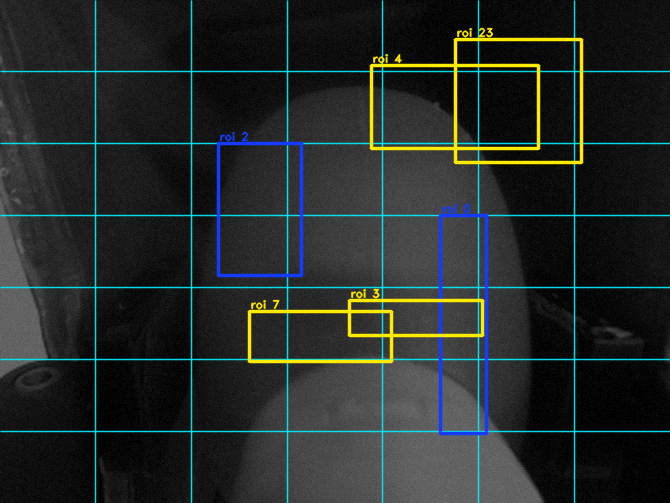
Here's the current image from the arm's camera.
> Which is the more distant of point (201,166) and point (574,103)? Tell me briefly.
Point (201,166) is further.
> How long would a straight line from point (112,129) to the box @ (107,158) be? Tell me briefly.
Roughly 0.007 metres.
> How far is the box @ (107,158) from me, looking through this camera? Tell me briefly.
Roughly 0.084 metres.
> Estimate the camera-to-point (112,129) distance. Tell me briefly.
I'd say 0.086 metres.
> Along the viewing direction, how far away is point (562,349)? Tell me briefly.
I'd say 0.073 metres.
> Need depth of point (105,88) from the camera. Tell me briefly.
I'd estimate 0.084 metres.
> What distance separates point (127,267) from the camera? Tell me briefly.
I'd estimate 0.077 metres.
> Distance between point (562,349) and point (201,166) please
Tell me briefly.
Looks like 0.119 metres.
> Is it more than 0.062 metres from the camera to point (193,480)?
yes
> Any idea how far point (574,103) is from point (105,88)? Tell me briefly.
Best guess: 0.092 metres.
